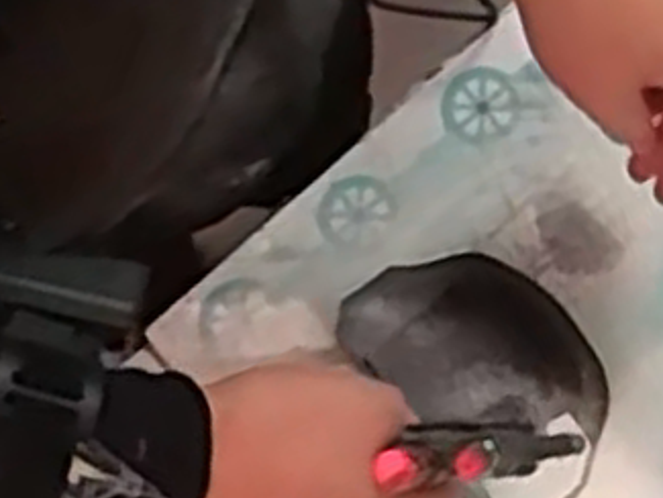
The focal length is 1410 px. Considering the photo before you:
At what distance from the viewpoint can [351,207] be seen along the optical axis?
722mm

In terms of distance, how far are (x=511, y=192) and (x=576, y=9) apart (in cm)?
18.9

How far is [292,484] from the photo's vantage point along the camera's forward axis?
50.2 centimetres

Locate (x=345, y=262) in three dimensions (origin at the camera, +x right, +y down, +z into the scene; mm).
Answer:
(8, 7, 716)

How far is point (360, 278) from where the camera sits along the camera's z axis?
713 mm

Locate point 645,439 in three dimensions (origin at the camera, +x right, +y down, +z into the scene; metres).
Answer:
(0.155, 0.094, 0.687)

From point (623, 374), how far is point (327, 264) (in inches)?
6.23

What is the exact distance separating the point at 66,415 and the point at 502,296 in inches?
11.33

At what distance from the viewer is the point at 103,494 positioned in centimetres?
46.8

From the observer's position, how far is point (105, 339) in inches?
19.68

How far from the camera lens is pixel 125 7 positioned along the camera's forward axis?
50.1cm

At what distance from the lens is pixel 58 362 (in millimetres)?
473

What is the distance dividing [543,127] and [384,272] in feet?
0.366

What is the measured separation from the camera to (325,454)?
50.5 cm

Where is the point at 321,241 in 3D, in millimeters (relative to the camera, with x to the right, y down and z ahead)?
(-5, -4, 720)

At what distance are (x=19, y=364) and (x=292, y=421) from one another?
0.317 feet

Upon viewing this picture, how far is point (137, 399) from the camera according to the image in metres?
0.477

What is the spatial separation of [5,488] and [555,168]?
35.6 centimetres
